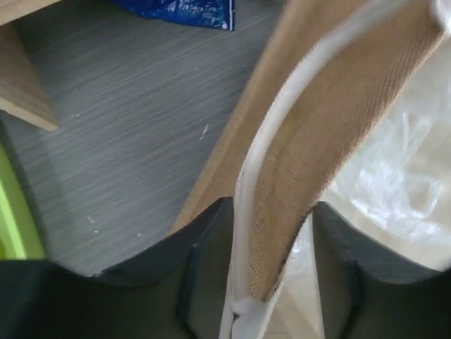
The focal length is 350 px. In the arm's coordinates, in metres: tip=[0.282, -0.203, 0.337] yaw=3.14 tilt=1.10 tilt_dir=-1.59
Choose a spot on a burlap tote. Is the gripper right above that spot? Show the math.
Burlap tote: pixel (372, 15)
Going straight down, the gripper lands at: (269, 204)
Gap right in the picture ≈ 0.042 m
Gap up in the picture ≈ 0.074 m
Picture right, in the arm's axes = (cos(yaw), sin(yaw)) = (cos(3.14), sin(3.14)) = (-1.000, 0.002)
Picture up, in the arm's axes = (-sin(yaw), cos(yaw)) = (-0.002, -1.000)
Move = gap right × picture right + gap up × picture up = 0.042 × (-1.000, 0.002) + 0.074 × (-0.002, -1.000) = (-0.042, -0.074) m
Goal = tip + move = (0.282, -0.203) + (-0.042, -0.074) = (0.240, -0.277) m
Distance to move = √((-0.042)² + (-0.074)²) = 0.085 m
Lined up (within 0.02 m)? 0.085 ≥ 0.02, so no
